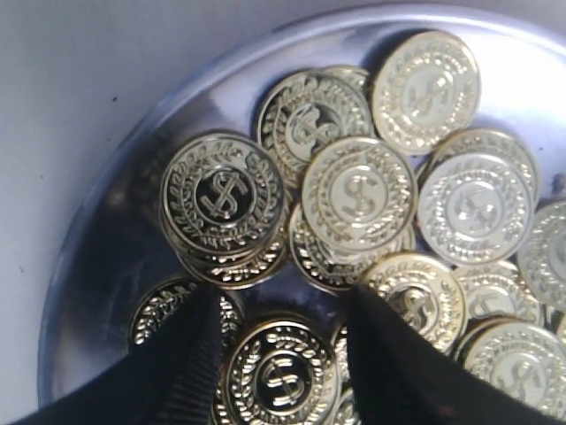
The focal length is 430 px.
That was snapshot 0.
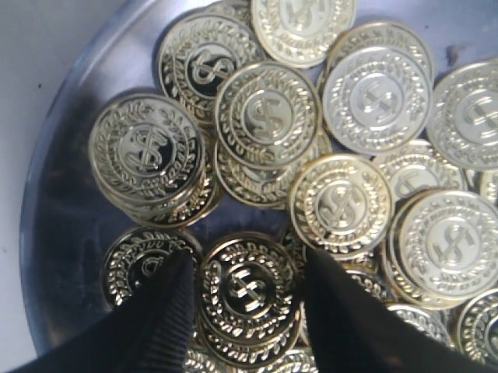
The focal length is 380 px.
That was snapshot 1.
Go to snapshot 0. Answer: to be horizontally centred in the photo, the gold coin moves left.
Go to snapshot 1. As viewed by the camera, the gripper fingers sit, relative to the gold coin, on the left.
